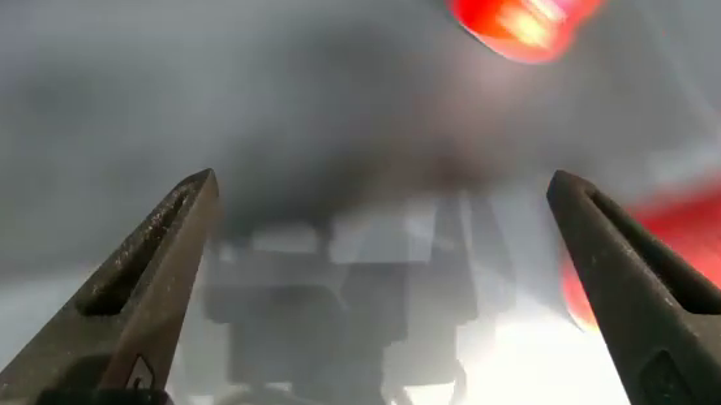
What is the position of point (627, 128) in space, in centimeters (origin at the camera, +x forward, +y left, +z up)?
(23.2, -14.4, 4.0)

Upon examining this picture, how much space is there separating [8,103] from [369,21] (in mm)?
175

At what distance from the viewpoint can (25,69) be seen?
192mm

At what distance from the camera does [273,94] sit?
8.01 inches

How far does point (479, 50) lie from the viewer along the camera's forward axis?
232mm

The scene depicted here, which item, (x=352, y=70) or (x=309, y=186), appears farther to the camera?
(x=352, y=70)

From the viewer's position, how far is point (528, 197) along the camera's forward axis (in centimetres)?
20.3

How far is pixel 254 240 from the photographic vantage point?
0.18 metres

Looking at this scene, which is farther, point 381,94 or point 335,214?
point 381,94

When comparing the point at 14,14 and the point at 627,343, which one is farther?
the point at 14,14

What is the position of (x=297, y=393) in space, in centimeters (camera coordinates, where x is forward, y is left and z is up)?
(16.0, 2.4, -7.3)

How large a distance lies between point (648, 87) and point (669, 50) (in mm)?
38

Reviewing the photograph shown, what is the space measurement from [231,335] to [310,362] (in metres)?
0.03

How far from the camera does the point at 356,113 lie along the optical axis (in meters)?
0.21

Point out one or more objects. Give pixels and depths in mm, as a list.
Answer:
- red can (532, 7): 212 mm

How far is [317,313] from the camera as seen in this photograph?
17.1cm

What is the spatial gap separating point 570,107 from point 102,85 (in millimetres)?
234

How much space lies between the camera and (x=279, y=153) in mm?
193
